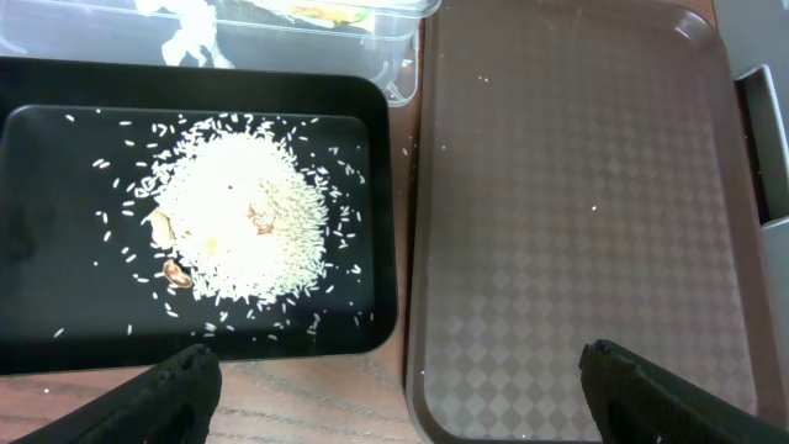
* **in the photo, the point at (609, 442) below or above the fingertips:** below
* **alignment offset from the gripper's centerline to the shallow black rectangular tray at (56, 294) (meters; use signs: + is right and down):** [-0.217, 0.079]
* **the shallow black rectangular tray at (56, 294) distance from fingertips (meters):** 0.267
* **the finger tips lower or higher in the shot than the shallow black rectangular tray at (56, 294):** lower
